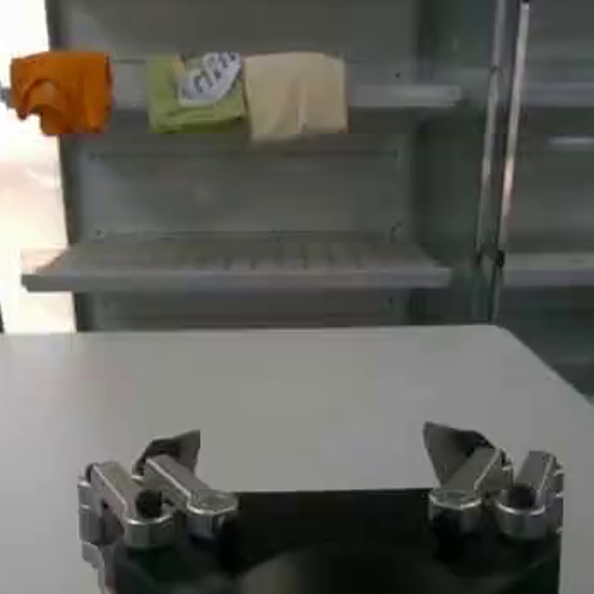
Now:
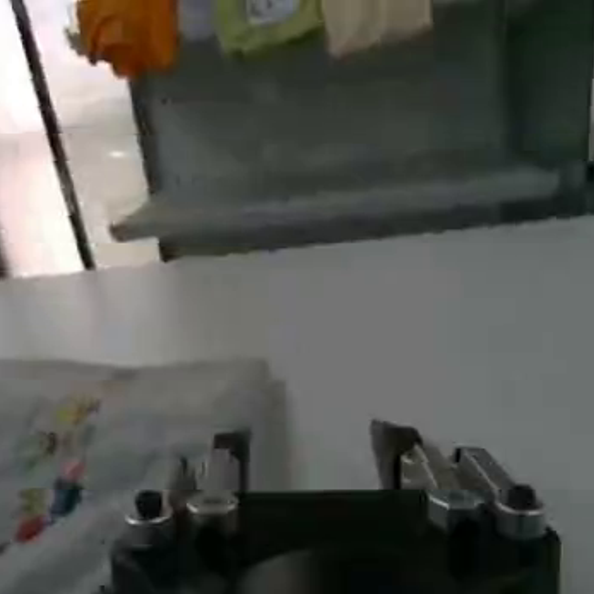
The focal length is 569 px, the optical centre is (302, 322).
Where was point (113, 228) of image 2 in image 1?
[26, 278]
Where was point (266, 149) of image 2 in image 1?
[188, 213]
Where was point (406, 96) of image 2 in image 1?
[324, 179]
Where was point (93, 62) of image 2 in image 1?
[21, 116]
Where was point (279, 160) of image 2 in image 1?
[200, 224]
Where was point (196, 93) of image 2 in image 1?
[124, 152]
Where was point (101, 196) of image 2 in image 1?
[16, 243]
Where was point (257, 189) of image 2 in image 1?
[175, 251]
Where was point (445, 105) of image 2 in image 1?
[359, 191]
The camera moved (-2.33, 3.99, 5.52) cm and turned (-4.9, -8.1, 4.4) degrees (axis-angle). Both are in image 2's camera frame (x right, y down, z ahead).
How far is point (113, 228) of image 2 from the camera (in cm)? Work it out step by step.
Match in image 1: (26, 278)
Lens distortion: small
Corrected for the turn = (26, 278) rotated by (4.9, 8.1, -4.4) degrees = (113, 250)
Disparity in y = 250 − 228 = 22 px
Pixels from centre = 250 − 322 = -72 px
Depth = (focal length × move down − pixels from centre × move ahead) / disparity = (569 × 3.99 − (-72) × 5.52) / 22 = (2270.31 − (-397.44)) / 22 = 2667.75 / 22 = 121.3 cm
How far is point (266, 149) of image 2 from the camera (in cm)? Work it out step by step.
Match in image 1: (188, 213)
Lens distortion: small
Corrected for the turn = (188, 213) rotated by (4.9, 8.1, -4.4) degrees = (259, 170)
Disparity in y = 170 − 149 = 21 px
Pixels from centre = 170 − 322 = -152 px
Depth = (focal length × move down − pixels from centre × move ahead) / disparity = (569 × 3.99 − (-152) × 5.52) / 21 = (2270.31 − (-839.04)) / 21 = 3109.35 / 21 = 148.1 cm
